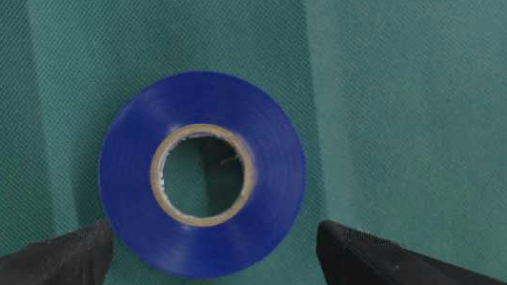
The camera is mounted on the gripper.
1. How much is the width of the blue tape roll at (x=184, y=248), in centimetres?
7.4
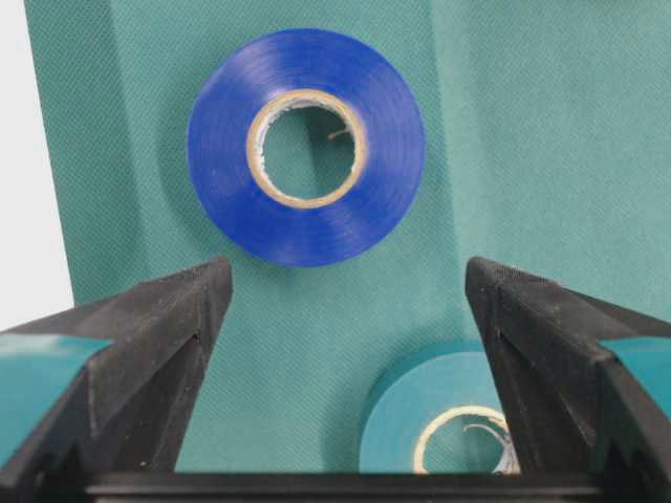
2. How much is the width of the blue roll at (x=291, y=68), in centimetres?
7.3
